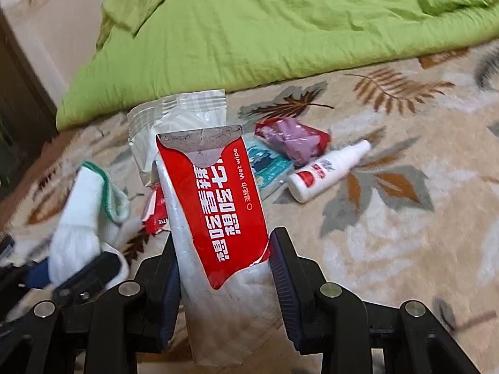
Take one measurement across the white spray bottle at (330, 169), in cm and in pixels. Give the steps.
Real size ≈ 2.9 cm
Edges: (322, 155), (338, 181)
Size in the image = √((338 − 322)² + (181 − 155)²) = 31 px
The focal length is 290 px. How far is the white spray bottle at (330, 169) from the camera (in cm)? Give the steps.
Distance = focal length × real size ÷ size in the image = 290 × 2.9 ÷ 31 = 27.1 cm
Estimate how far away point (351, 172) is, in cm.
27.8
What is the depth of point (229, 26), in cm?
52.5
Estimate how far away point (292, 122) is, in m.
0.297
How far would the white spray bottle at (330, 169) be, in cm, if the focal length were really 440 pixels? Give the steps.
Distance = focal length × real size ÷ size in the image = 440 × 2.9 ÷ 31 = 41.2 cm
